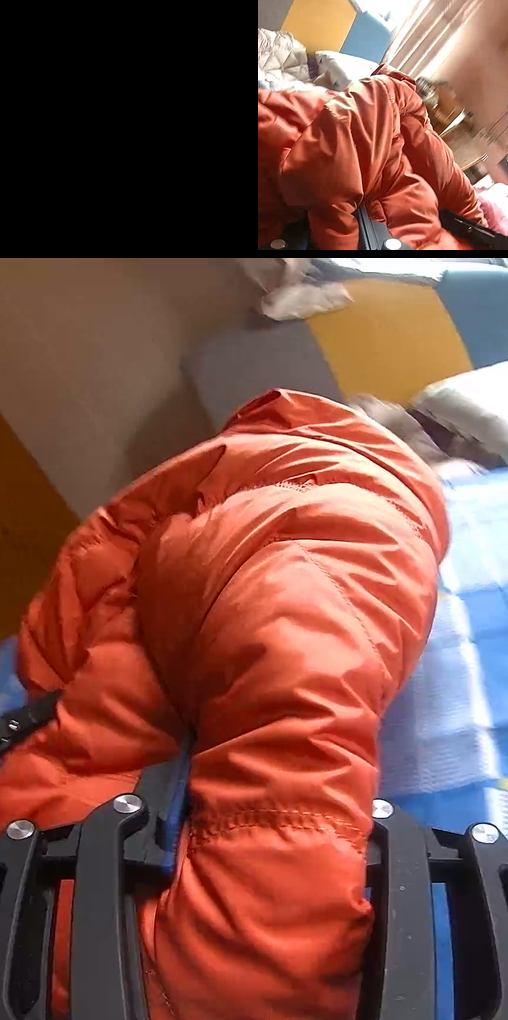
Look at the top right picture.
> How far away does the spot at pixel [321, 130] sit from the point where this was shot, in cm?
About 9 cm
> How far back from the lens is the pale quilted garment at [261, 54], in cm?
About 58 cm
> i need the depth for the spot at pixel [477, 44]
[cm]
About 220 cm
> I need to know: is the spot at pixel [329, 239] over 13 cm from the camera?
No
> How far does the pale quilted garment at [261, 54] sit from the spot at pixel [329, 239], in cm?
About 72 cm
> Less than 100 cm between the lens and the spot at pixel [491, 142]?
No
